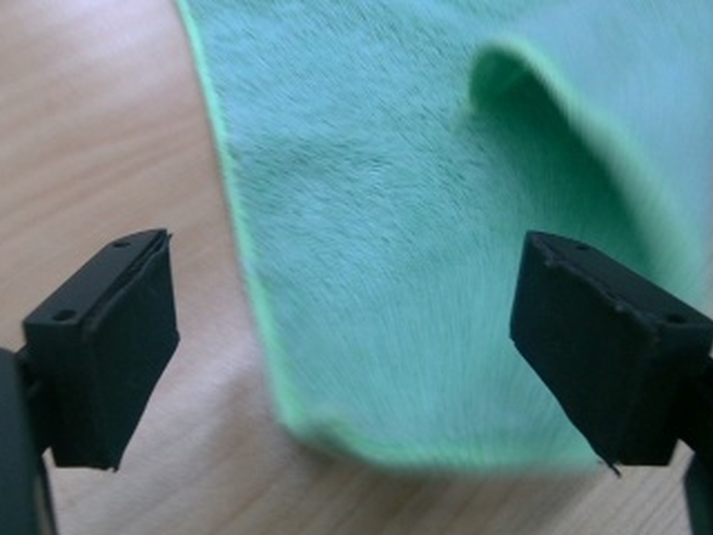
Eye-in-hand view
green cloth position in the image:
(x=464, y=224)
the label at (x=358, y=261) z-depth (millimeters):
not in view
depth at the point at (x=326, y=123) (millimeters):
184
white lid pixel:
not in frame
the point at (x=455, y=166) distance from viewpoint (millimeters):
180
